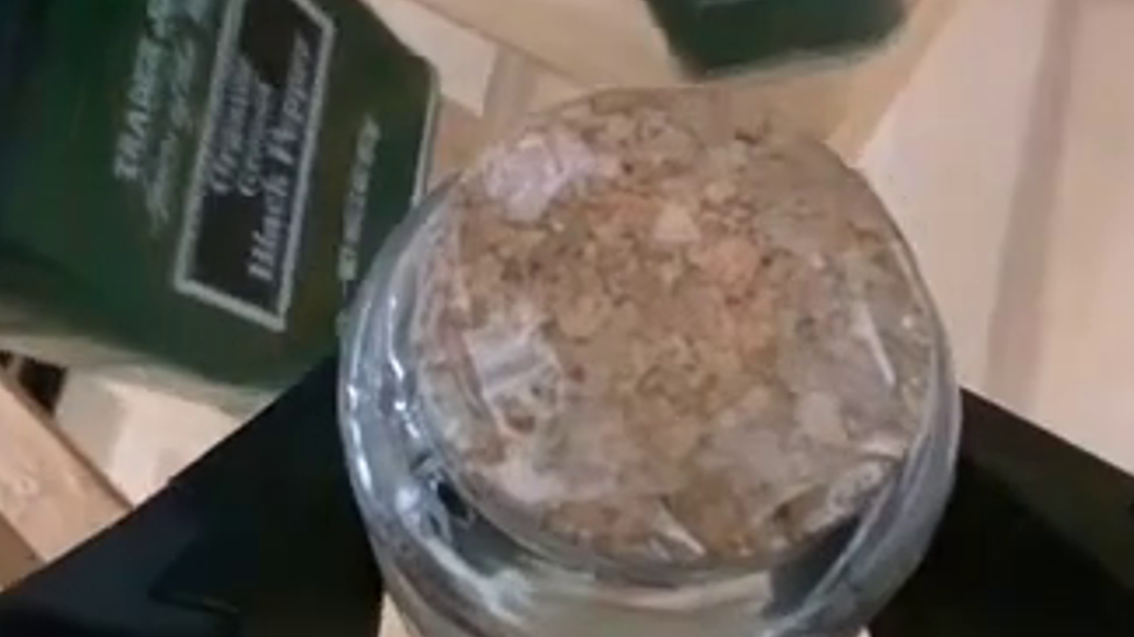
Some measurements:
i need the depth for the cork stopper
=> 7.0 centimetres.
will need to grip the cork stopper, how wide is it
=> 3.3 centimetres.
